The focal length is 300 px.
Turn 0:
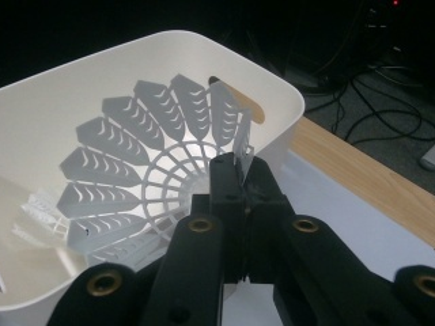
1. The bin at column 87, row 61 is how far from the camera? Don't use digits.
Twenty-seven centimetres
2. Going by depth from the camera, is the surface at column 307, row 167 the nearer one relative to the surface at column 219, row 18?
Yes
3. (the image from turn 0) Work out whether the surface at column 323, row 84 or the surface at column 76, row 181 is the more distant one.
The surface at column 323, row 84
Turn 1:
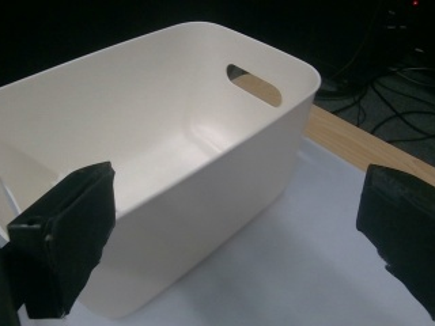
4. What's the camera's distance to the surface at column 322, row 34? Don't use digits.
One hundred thirty-four centimetres
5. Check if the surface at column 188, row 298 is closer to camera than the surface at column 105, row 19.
Yes
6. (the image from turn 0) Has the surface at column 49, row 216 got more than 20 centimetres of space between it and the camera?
Yes
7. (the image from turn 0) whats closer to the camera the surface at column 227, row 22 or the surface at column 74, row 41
The surface at column 74, row 41
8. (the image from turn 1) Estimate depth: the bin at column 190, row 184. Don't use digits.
Eighteen centimetres
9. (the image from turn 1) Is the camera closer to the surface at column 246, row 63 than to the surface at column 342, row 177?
Yes
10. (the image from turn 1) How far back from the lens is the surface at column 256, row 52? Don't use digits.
Thirty centimetres
